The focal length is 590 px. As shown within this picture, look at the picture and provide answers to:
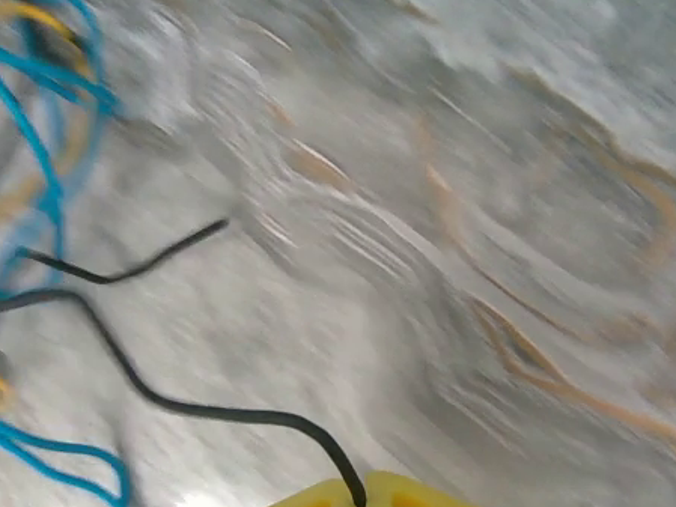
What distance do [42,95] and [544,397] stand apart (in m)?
0.12

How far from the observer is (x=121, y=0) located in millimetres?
130

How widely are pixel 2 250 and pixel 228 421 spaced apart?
6.4cm

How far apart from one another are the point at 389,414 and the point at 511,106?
0.06 metres

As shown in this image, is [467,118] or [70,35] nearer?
[467,118]

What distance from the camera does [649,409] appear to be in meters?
0.10

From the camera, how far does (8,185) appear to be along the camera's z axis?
13.1cm

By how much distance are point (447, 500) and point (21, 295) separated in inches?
3.94

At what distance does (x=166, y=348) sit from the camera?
0.12m

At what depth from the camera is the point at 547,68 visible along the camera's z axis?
0.11m

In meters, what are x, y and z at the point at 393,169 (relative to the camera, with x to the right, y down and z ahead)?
(0.011, -0.016, 0.113)

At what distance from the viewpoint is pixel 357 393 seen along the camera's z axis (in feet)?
0.36

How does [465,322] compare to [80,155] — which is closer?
[465,322]

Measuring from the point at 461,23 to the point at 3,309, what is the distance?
11.2 centimetres

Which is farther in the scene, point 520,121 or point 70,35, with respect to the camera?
point 70,35

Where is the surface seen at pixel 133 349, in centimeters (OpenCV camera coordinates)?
(-4.2, 2.0, 12.1)

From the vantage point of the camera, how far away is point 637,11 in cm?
10.7

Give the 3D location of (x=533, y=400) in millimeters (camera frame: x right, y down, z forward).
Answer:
(35, 27, 104)

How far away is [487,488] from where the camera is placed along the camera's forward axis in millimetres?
104

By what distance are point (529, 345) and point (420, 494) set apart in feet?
0.12

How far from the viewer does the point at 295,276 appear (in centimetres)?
11.5
